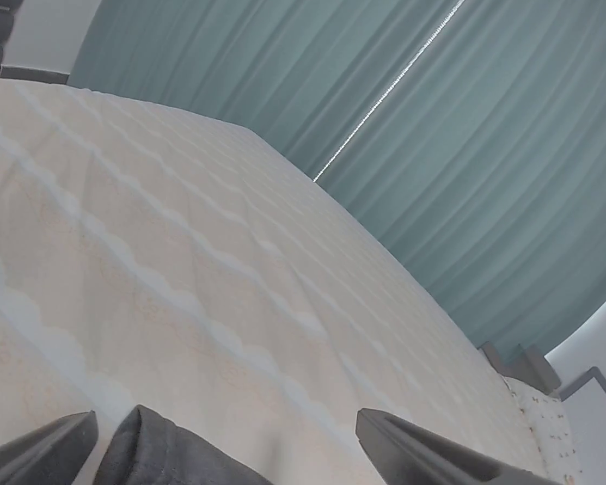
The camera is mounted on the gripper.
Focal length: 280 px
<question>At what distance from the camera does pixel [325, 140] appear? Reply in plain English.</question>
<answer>About 130 cm from the camera.</answer>
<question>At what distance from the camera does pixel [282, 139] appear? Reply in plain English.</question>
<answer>About 132 cm from the camera.</answer>
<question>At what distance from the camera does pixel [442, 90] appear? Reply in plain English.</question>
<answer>About 117 cm from the camera.</answer>
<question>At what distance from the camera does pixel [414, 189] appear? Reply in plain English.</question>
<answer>About 131 cm from the camera.</answer>
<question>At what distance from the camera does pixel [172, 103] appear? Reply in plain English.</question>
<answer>About 134 cm from the camera.</answer>
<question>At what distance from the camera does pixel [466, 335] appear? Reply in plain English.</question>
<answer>About 149 cm from the camera.</answer>
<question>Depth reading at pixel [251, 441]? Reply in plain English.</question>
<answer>Somewhere near 11 cm.</answer>
